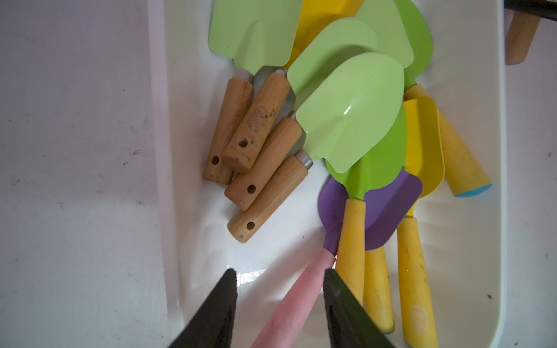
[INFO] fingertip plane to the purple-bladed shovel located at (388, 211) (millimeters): 83
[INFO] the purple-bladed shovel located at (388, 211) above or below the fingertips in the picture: above
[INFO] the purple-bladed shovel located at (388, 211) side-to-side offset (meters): right: 0.10
